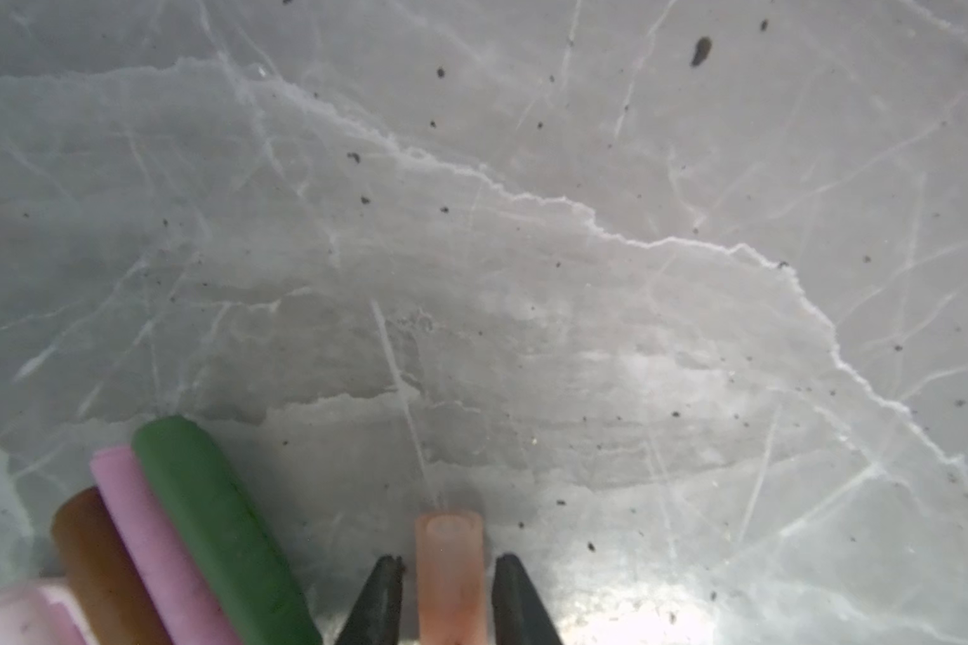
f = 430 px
Question: After swapping the positions of the translucent orange cap at pixel (452, 612) and the green cap at pixel (225, 547) in an editor, which side of the translucent orange cap at pixel (452, 612) is the green cap at pixel (225, 547) on, left or right?
Answer: right

Question: If the arm swaps the places of the green cap at pixel (225, 547) and the translucent orange cap at pixel (452, 612), which way does the translucent orange cap at pixel (452, 612) travel in the image, right or left?
Answer: left

